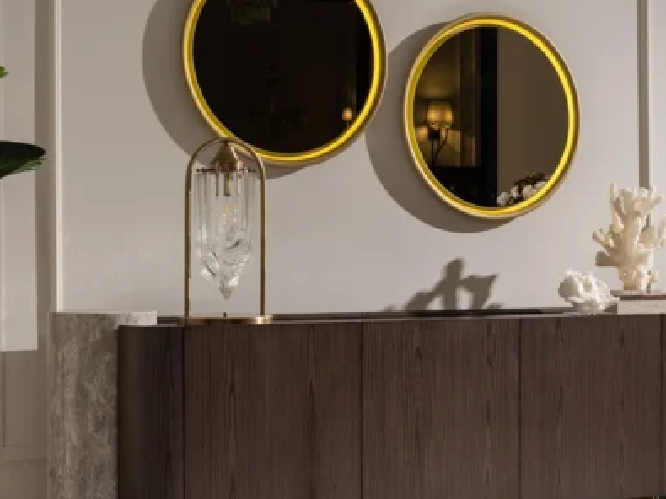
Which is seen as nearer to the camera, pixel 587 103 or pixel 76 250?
pixel 76 250

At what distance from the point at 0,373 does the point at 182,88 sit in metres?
1.00

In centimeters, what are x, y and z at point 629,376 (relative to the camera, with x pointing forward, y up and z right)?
(366, -38, 88)

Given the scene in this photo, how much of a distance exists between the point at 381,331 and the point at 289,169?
78cm

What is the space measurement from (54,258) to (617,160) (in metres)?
1.99

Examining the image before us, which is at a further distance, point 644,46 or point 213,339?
point 644,46

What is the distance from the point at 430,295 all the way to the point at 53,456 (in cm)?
137

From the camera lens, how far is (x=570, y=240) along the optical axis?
4.32m

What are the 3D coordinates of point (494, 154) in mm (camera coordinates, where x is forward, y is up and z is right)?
(4166, 318, 540)

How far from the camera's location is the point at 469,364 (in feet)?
11.4

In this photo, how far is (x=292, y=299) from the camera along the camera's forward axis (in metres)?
3.91

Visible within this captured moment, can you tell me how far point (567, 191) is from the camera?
433 centimetres

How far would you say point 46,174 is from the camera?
3.65m

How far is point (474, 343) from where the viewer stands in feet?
11.4

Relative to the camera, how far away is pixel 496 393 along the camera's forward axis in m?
3.49

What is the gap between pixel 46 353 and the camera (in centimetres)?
364

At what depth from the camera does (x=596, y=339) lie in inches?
143

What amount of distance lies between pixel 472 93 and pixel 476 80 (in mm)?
48

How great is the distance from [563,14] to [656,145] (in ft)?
1.92

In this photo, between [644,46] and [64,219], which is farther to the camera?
[644,46]

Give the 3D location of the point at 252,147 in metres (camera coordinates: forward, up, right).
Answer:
(3.65, 0.30, -0.23)
